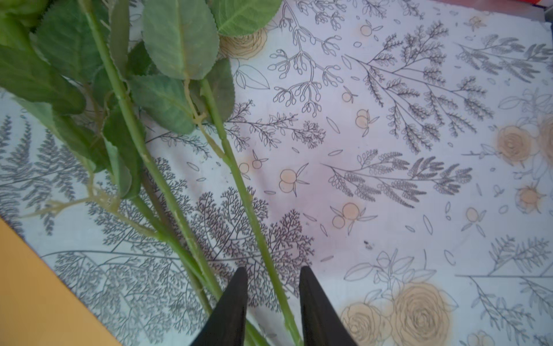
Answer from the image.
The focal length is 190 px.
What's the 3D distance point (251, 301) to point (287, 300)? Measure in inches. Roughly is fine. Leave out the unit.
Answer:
1
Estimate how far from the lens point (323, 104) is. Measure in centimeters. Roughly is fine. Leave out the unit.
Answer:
14
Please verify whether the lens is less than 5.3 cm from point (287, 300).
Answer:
No.
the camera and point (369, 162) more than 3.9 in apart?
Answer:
Yes.
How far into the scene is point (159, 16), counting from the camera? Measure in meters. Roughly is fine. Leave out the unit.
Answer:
0.11
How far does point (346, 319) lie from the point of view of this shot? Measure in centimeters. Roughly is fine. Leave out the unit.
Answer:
12
